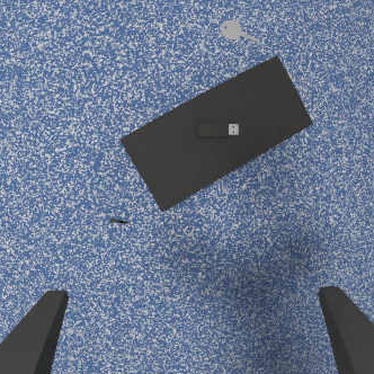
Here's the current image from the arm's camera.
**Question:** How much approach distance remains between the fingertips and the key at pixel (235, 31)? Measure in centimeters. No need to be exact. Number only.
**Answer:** 37

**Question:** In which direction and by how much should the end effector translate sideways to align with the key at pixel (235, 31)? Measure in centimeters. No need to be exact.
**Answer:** right 6

